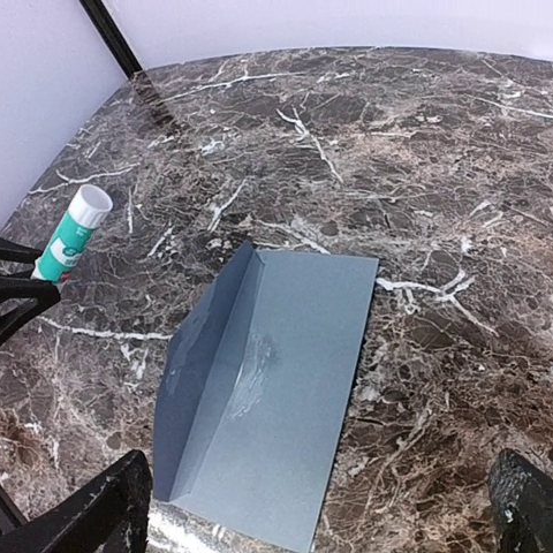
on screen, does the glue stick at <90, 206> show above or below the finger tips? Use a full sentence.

In the photo, the glue stick at <90, 206> is above the finger tips.

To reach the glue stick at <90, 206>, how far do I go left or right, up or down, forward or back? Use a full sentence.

To touch the glue stick at <90, 206>, the robot must shift its gripper 12.9 cm left, 3.9 cm up and 12.9 cm forward.

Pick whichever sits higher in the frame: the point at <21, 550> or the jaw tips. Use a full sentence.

The jaw tips are higher in the frame.

